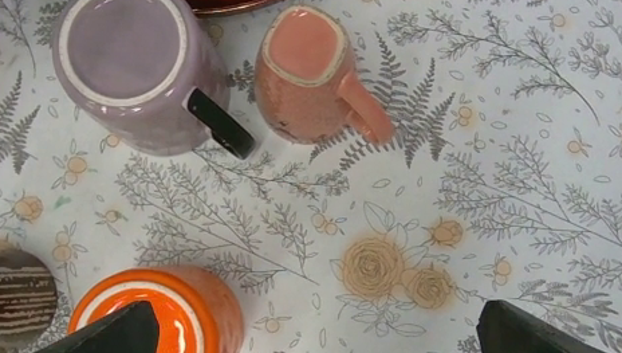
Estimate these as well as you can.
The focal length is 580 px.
Estimate depth: the surface at [413, 34]. Answer: Around 41.5 cm.
How far is the surface at [589, 109] from the surface at [413, 34]? Answer: Roughly 13.2 cm in a straight line.
What distance is the surface at [40, 157] from the camera at? Answer: 40.4 cm, roughly.
